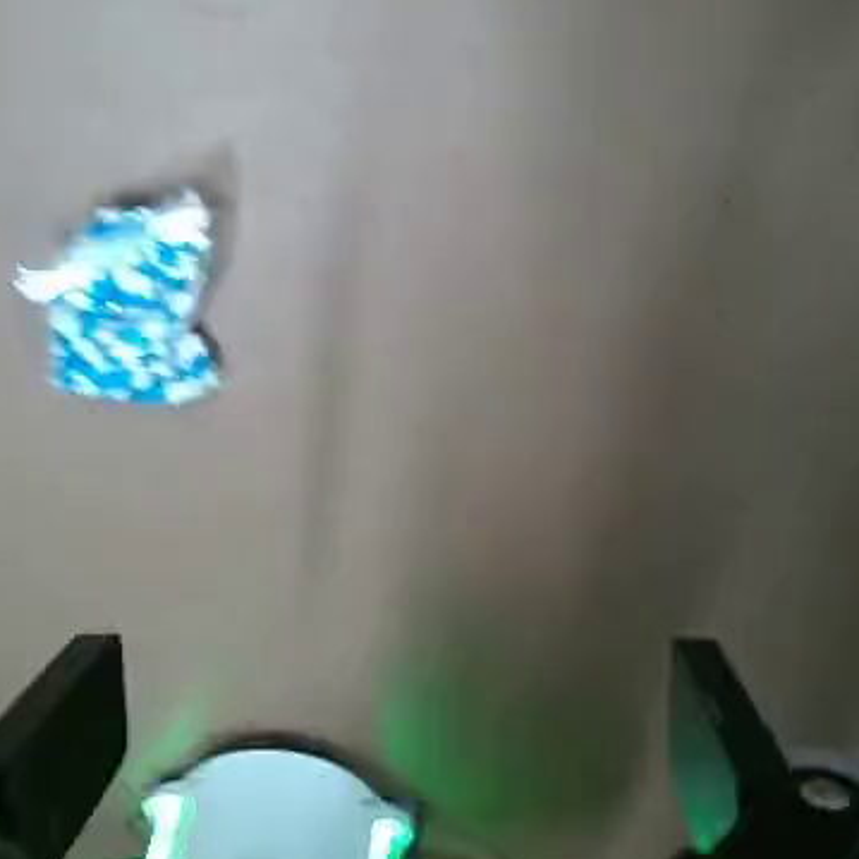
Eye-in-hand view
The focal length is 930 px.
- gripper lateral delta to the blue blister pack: Left 5.9 inches.
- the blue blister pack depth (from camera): 17.6 inches.
